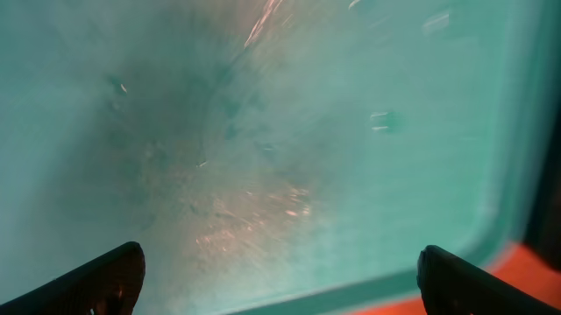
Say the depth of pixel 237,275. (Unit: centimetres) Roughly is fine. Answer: Maybe 20 cm.
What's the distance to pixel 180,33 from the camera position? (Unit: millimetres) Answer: Somewhere near 146 mm.
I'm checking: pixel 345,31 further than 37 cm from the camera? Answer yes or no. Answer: no
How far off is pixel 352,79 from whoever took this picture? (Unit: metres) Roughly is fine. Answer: Maybe 0.17 m.
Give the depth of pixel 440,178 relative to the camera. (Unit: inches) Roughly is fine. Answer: Its depth is about 8 in.
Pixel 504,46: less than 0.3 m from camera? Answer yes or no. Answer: yes
